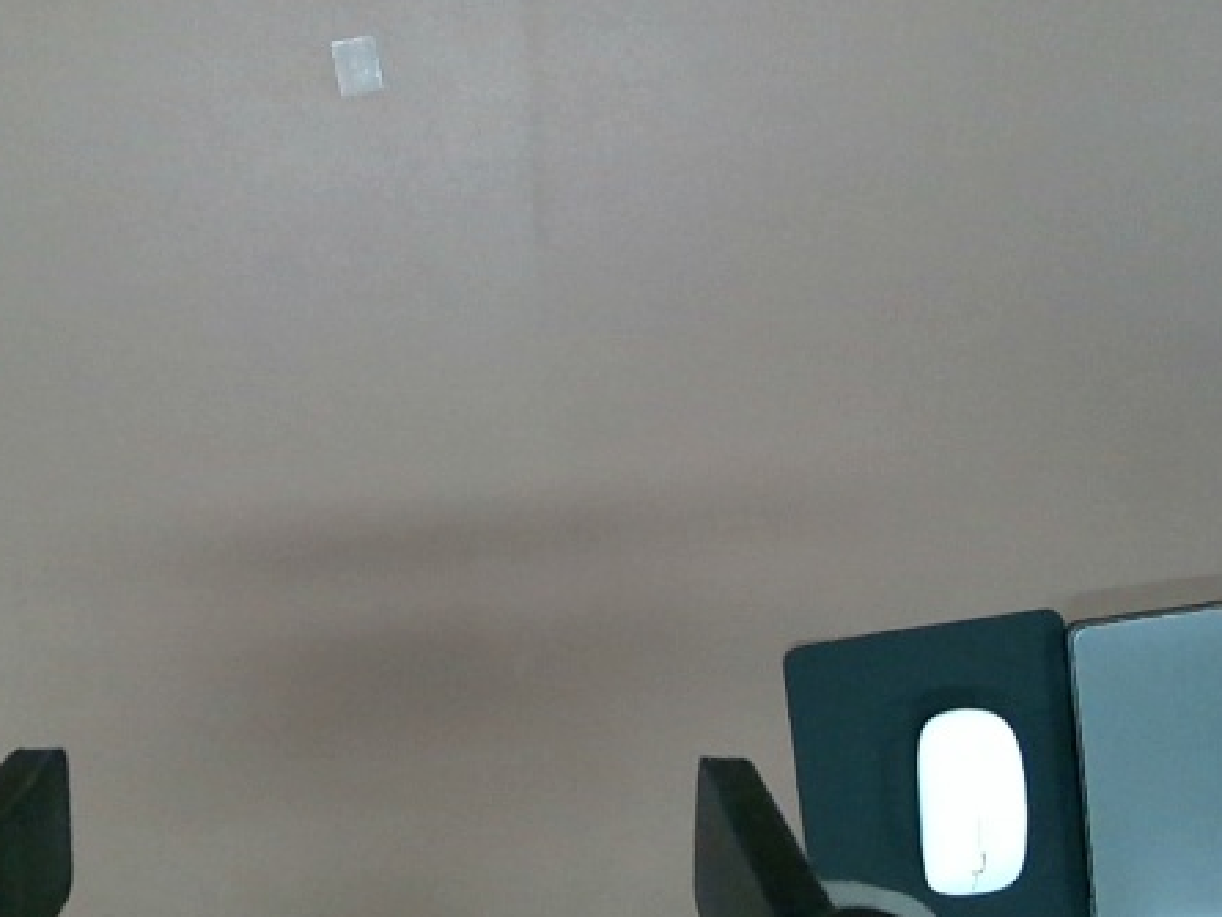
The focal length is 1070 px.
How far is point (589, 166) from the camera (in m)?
0.59
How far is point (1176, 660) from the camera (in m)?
0.60
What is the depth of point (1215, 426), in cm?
59.6
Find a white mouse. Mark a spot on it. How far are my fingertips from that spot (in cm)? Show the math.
Where the fingertips would meet: at (386, 779), depth ≈ 16.4 cm
White mouse: at (967, 761), depth ≈ 60.4 cm
Forward = object depth - fingertip depth = 60.4 - 16.4 = 44.0 cm
Right of the fingertips ≈ 30.4 cm
Down from the fingertips ≈ 15.8 cm
Straight-line distance = sqrt(forward^2 + right^2 + down^2) = sqrt(44.0^2 + 30.4^2 + 15.8^2) = 55.8 cm
